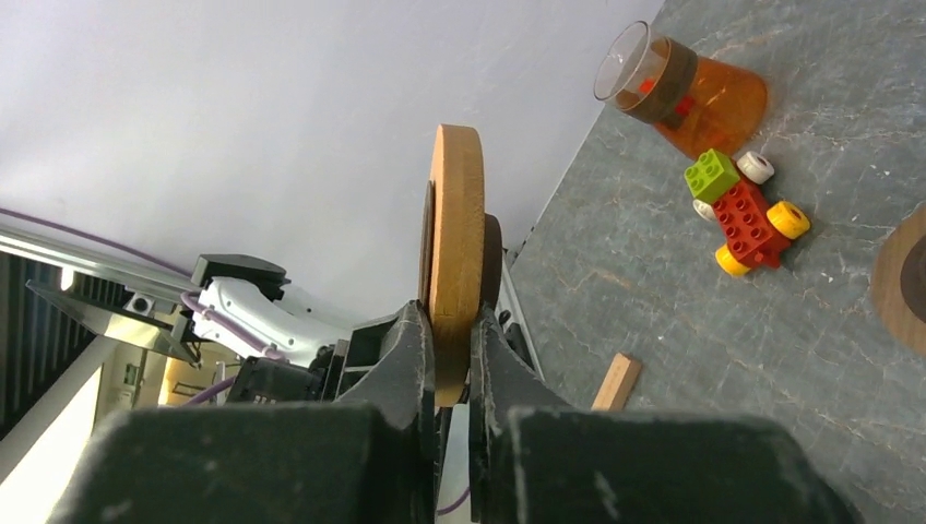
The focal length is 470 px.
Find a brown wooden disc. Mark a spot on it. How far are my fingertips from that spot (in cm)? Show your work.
Where the fingertips would meet: pixel (455, 316), depth ≈ 15.0 cm
Brown wooden disc: pixel (458, 177), depth ≈ 12.7 cm
Forward = object depth − fingertip depth = 12.7 − 15.0 = -2.3 cm
Right of the fingertips ≈ 0.1 cm
Down from the fingertips ≈ -4.0 cm
Straight-line distance = √(forward² + right² + down²) = √((-2.3)² + 0.1² + (-4.0)²) = 4.6 cm
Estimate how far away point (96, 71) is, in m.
0.689
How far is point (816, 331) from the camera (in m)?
0.310
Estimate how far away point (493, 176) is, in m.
0.819
